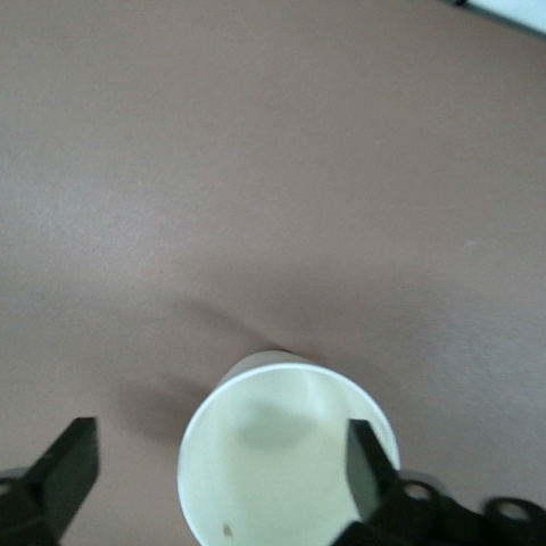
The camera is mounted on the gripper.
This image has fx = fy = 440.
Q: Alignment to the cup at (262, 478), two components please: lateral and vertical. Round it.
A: Adjust 0.02 meters right and 0.04 meters down.
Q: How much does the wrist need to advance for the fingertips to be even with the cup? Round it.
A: It's 0.04 meters.
